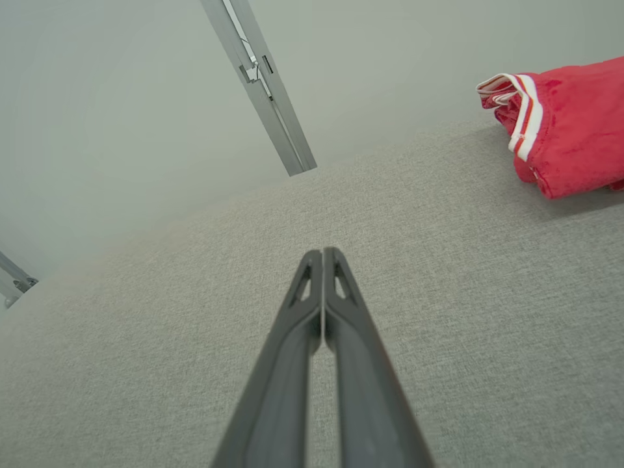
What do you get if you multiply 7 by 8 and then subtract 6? 50
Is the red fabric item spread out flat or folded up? It is folded up into a bundle.
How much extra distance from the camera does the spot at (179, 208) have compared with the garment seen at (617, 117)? Approx. 657mm.
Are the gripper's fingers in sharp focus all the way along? No, the nearest parts are blurry.
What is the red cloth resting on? It is resting on a grey, speckled surface.
